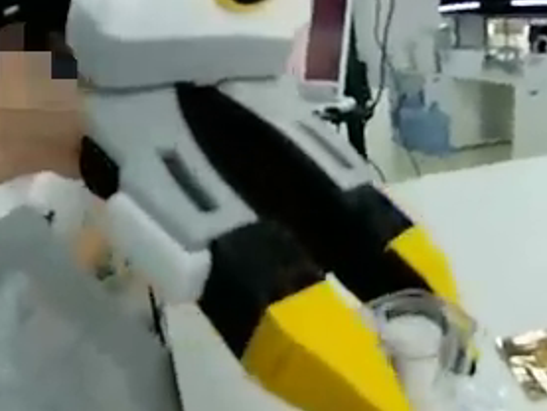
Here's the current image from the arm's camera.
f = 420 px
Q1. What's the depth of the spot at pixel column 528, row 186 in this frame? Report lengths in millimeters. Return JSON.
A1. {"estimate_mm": 541}

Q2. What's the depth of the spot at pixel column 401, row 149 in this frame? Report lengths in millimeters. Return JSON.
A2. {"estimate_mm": 3582}

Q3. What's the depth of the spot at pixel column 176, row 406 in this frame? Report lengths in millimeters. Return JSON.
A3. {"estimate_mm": 276}

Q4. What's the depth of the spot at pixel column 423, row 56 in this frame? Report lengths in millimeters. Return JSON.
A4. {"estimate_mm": 3731}

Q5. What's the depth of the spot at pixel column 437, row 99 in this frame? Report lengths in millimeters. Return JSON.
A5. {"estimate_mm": 3447}

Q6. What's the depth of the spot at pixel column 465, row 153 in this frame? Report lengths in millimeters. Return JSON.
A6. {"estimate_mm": 3364}

